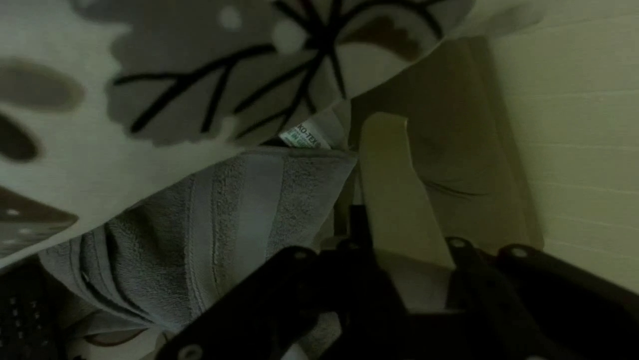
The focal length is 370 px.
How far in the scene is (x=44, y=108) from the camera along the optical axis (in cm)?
8.7

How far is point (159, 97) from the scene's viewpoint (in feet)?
0.31

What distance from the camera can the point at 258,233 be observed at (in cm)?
26.8

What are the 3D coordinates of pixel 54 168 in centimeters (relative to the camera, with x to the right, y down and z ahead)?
(-7.2, -0.4, 9.9)

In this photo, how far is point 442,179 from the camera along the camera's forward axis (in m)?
0.38

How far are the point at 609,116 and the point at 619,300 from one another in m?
0.36

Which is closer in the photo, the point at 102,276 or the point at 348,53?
the point at 348,53

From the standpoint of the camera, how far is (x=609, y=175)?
43.2 cm

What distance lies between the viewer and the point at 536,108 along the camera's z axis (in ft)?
1.37

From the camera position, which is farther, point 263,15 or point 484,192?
point 484,192

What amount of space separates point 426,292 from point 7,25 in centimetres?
12.6

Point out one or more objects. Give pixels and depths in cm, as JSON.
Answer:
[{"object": "small tag", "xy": [306, 136], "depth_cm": 26.0}, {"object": "grey towel", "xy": [249, 214], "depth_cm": 25.8}]

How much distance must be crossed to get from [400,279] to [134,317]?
0.820ft

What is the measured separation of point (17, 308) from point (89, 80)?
1.023 ft

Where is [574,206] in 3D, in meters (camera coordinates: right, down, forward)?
(0.351, 0.033, 0.508)

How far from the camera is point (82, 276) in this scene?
256mm

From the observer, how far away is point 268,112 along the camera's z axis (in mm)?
115

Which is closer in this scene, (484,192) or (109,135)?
(109,135)
